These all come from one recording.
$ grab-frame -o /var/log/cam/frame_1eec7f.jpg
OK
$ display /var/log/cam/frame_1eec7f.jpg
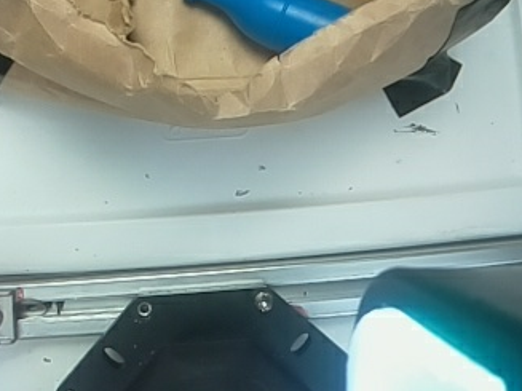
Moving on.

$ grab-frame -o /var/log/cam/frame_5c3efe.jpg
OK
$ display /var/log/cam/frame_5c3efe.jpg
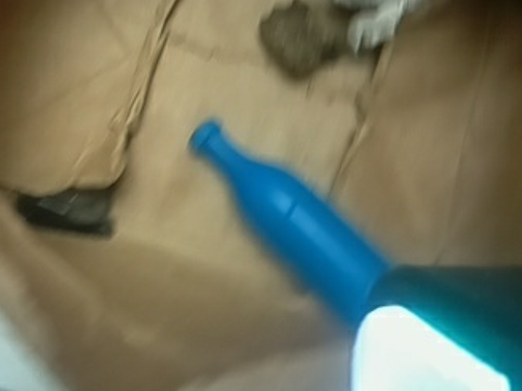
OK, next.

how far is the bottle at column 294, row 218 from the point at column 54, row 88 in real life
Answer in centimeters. 12.9 cm
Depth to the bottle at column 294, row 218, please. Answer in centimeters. 23.5 cm
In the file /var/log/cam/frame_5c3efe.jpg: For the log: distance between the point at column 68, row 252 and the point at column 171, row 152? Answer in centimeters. 6.9 cm
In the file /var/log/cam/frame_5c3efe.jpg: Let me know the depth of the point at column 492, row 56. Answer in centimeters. 26.5 cm
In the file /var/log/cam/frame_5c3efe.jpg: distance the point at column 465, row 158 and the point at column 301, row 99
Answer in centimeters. 8.2 cm
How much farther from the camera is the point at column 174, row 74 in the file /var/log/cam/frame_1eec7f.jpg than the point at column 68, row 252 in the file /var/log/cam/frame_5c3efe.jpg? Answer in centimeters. 5.2 cm
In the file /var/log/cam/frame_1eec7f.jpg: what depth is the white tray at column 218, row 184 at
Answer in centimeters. 28.4 cm
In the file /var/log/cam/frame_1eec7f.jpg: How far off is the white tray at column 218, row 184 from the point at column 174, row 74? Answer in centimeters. 6.3 cm
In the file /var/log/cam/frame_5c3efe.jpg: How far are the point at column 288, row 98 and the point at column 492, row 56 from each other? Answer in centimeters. 9.7 cm
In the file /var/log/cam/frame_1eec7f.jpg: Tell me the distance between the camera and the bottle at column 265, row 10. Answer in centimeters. 26.0 cm
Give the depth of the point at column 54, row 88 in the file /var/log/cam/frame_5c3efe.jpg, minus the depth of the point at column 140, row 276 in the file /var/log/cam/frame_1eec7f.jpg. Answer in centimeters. -3.8 cm
